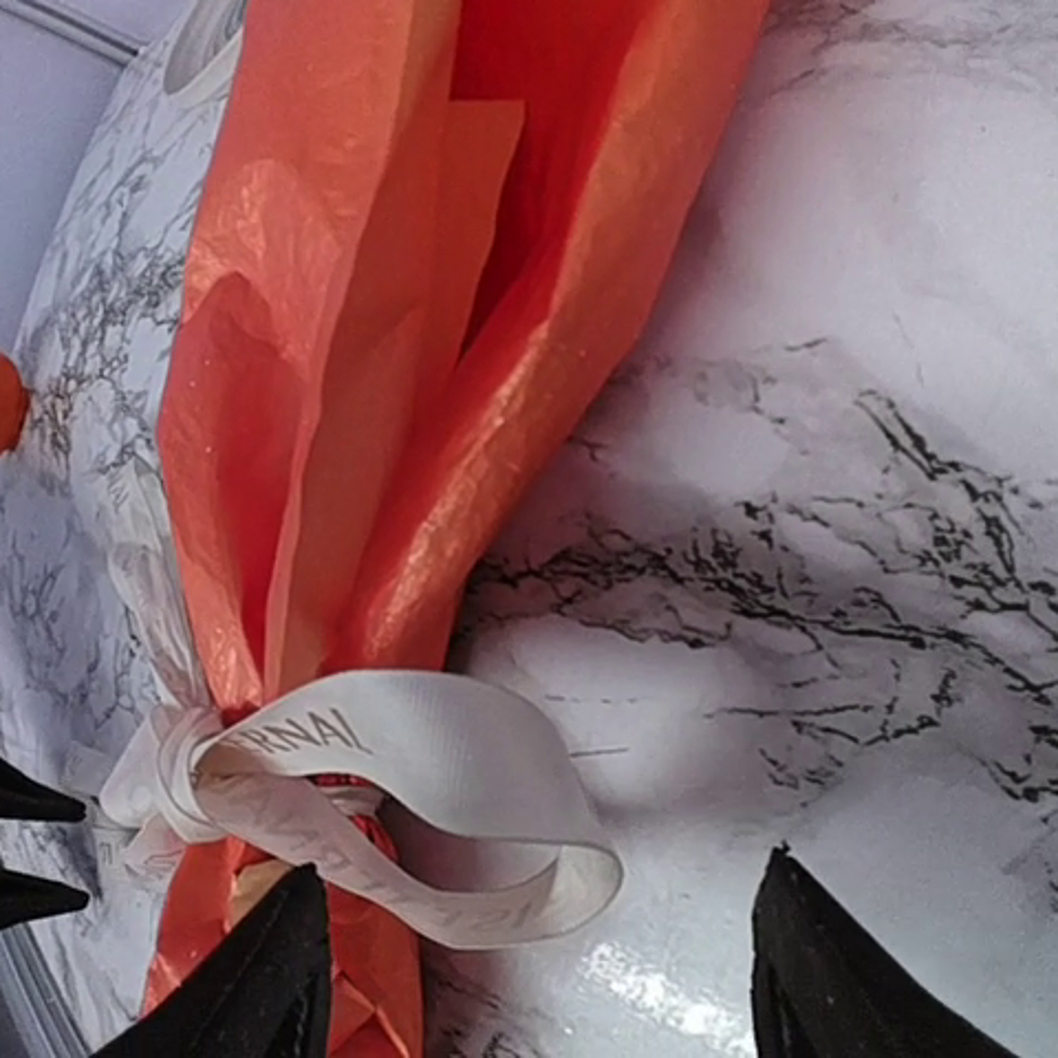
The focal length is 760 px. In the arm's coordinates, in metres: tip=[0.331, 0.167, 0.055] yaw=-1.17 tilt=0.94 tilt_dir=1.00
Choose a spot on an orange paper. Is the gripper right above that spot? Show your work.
Orange paper: pixel (318, 417)
Spot straight below the gripper: (692, 856)
Error right in the image ≈ -0.030 m
Error up in the image ≈ 0.073 m
Image right, in the arm's axes = (cos(yaw), sin(yaw)) = (cos(-1.17), sin(-1.17)) = (0.390, -0.921)
Image up, in the arm's axes = (-sin(yaw), cos(yaw)) = (0.921, 0.390)
Move = error right × image right + error up × image up = -0.030 × (0.390, -0.921) + 0.073 × (0.921, 0.390) = (0.056, 0.056) m
New position = tip + move = (0.331, 0.167) + (0.056, 0.056) = (0.387, 0.223) m
Distance to move = √(0.056² + 0.056²) = 0.079 m
Lined up (within 0.02 m)? 0.079 ≥ 0.02, so no
